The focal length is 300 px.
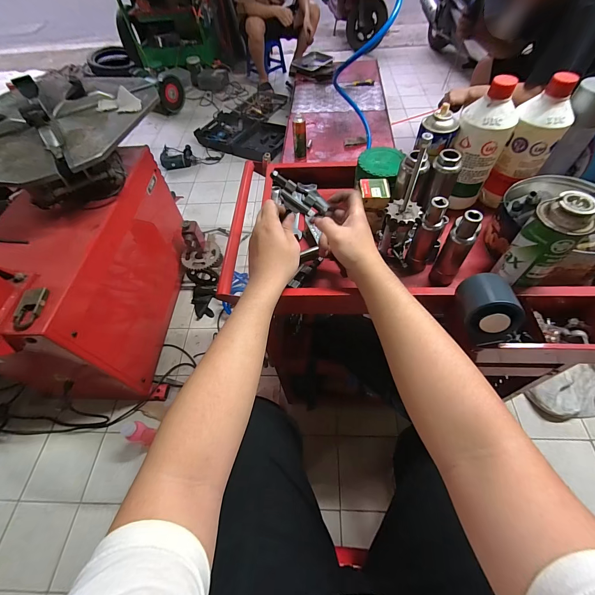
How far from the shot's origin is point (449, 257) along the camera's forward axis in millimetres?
482

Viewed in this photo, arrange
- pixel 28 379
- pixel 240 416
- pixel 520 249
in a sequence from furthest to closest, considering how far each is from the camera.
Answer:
pixel 28 379 > pixel 520 249 > pixel 240 416

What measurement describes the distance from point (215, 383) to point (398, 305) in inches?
9.49

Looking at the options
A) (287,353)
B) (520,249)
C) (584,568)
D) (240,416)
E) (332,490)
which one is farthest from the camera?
(332,490)

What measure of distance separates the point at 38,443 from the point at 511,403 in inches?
65.96

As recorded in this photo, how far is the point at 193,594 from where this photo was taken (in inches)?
9.35

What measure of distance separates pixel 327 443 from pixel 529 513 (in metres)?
0.877

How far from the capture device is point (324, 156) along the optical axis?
165.9 centimetres

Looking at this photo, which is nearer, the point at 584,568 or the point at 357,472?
the point at 584,568

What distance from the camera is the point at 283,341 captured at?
2.526 feet

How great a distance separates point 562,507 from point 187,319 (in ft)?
4.241

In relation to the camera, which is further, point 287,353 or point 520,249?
point 287,353

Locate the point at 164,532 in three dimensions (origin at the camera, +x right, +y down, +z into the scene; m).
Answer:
(-0.109, 0.193, 0.250)

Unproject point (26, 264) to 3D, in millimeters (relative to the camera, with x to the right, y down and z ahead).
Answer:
(-740, -91, 825)

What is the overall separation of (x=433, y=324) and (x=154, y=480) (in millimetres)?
336

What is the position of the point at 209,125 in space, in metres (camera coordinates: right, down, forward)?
(-0.665, -1.305, 2.255)

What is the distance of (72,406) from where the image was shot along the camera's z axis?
3.625 ft

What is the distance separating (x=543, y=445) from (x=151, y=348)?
55.89 inches

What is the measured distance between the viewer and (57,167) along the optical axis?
80.9cm

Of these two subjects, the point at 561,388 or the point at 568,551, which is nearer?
the point at 568,551

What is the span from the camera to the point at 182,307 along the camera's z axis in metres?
1.329

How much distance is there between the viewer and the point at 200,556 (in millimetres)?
258

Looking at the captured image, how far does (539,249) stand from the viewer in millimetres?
402
